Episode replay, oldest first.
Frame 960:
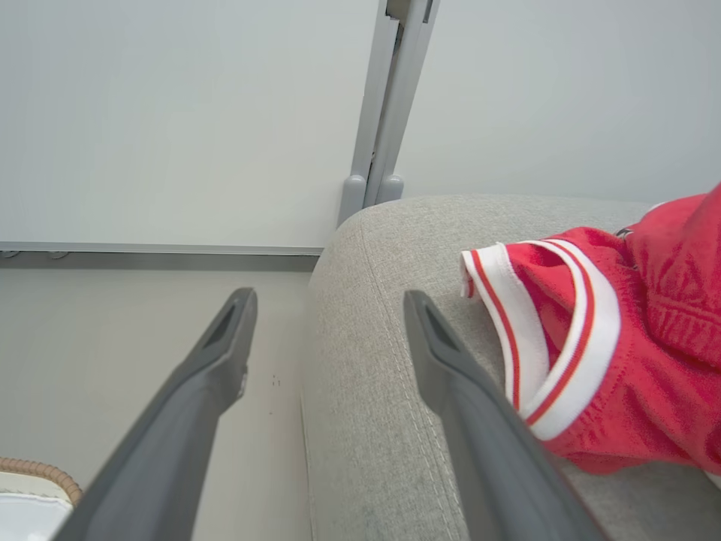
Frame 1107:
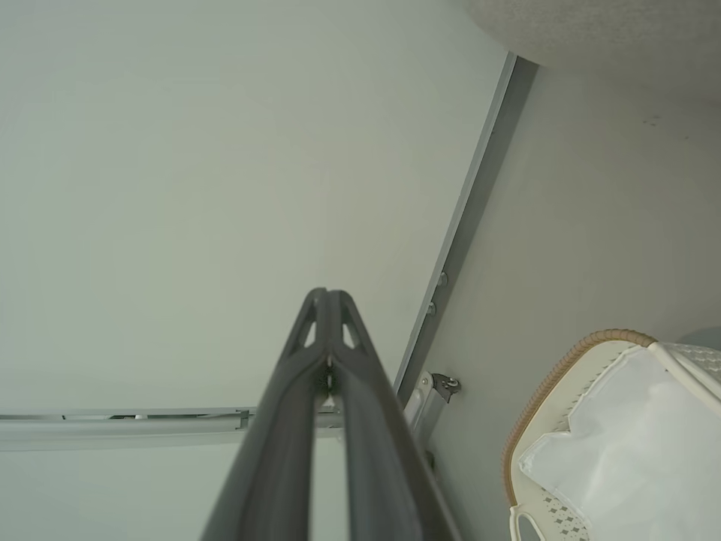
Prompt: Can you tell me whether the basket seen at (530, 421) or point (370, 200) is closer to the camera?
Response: the basket seen at (530, 421)

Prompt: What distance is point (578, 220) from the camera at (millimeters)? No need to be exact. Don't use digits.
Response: six hundred one millimetres

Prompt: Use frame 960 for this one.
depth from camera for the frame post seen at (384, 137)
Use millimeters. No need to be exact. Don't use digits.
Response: six hundred nine millimetres

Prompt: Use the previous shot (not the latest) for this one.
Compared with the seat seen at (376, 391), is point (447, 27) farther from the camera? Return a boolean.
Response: true

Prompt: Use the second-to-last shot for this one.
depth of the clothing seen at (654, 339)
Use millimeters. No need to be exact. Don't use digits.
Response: one hundred fifty-six millimetres

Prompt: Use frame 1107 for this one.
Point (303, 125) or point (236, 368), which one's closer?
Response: point (303, 125)

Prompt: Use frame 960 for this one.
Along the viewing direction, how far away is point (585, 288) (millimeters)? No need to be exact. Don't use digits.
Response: one hundred seventy-four millimetres

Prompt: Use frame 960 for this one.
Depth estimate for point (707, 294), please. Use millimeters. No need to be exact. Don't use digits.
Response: one hundred forty-three millimetres

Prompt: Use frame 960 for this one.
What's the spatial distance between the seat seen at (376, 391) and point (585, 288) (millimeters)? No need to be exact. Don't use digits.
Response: one hundred thirty-three millimetres

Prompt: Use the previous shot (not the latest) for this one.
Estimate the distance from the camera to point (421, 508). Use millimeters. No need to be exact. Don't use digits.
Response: one hundred ninety-one millimetres

